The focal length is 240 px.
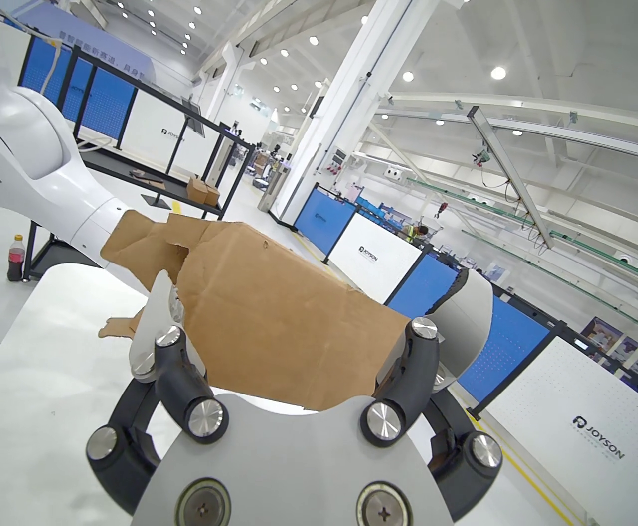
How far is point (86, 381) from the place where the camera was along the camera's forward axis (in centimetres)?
32.5

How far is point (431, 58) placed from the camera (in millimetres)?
3634

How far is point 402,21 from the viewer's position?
2673 millimetres

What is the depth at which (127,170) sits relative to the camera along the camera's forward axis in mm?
1190

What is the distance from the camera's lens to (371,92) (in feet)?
10.288

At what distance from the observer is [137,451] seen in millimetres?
67

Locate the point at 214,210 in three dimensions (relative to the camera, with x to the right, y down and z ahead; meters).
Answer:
(-0.492, -0.247, 1.321)

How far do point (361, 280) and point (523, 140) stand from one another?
3703 mm

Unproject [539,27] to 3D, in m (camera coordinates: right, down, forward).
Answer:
(2.668, -2.591, 2.318)

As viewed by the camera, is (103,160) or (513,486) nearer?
(103,160)

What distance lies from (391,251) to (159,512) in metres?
2.988

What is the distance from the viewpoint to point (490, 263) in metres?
4.378

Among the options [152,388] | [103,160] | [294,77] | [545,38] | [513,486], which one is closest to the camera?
[152,388]

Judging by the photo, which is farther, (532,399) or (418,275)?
(418,275)

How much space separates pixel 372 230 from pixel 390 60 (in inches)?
83.06

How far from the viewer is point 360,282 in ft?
10.134

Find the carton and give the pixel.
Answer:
(278, 309)

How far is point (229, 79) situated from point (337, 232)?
477.5 centimetres
